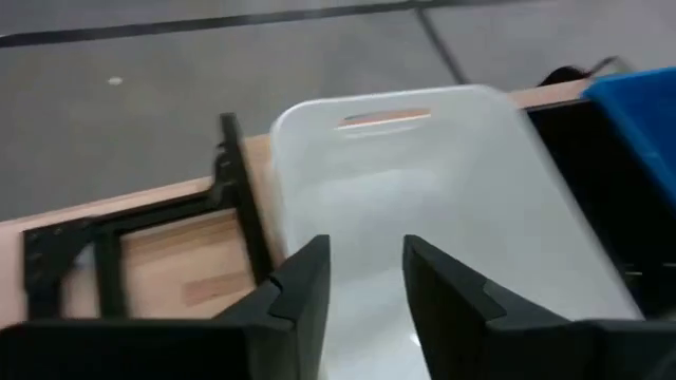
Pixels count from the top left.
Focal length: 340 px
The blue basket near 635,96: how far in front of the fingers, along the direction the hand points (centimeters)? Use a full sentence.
Projected onto the approach axis, the distance from the fingertips to the blue basket near 635,96 comes to 23.2 cm.
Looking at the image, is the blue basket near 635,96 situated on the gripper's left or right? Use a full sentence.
To grasp the blue basket near 635,96, the jaws have to slide right.
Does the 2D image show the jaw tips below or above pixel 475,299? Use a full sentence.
In the 2D image, the jaw tips are above pixel 475,299.
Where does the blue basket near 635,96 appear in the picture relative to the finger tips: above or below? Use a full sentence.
The blue basket near 635,96 appears above the finger tips in the picture.
